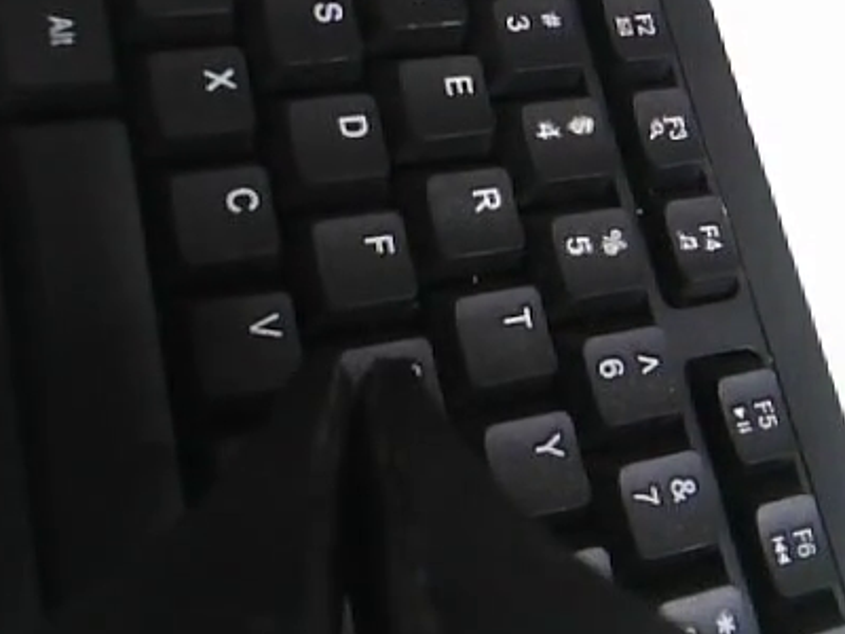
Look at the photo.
what's the forward distance to the keyboard located at (260, 51) from the fingertips along the approach axis -> Around 0.057 m
With depth held fixed, what translation aligns the gripper with the keyboard located at (260, 51)? -> Left: 0.013 m and up: 0.039 m
